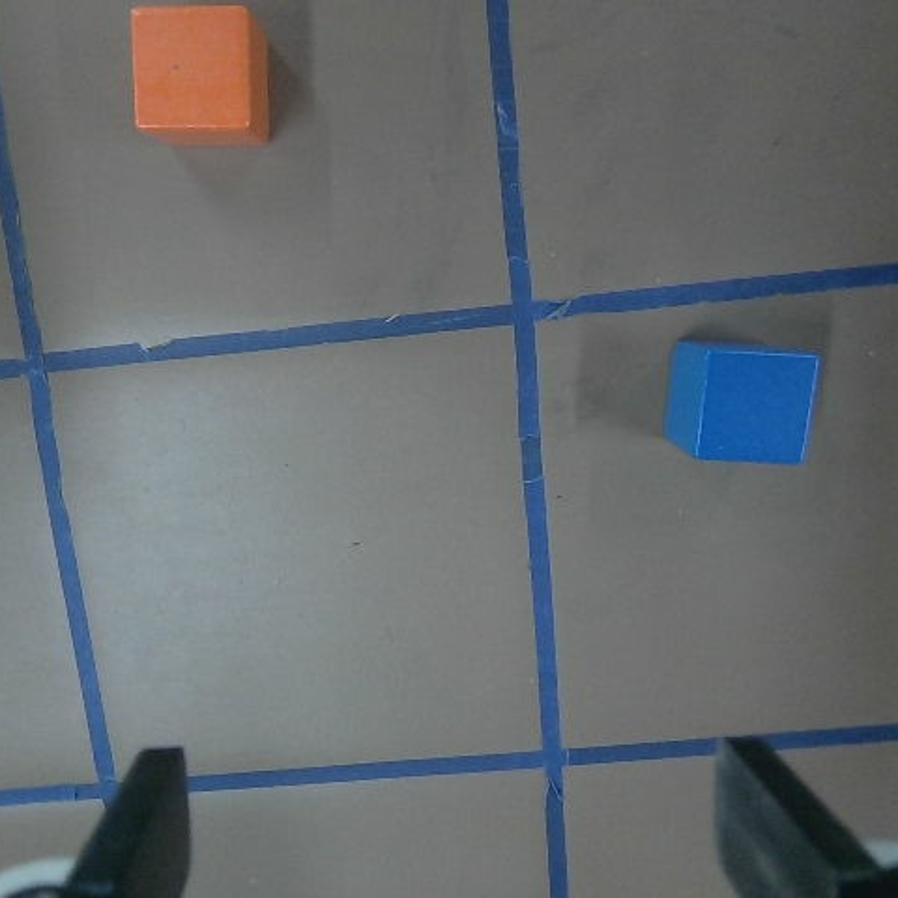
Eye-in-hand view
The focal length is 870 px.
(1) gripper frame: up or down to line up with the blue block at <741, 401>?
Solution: up
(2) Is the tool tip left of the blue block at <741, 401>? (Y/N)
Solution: Y
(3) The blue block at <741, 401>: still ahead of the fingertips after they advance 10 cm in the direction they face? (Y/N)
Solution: Y
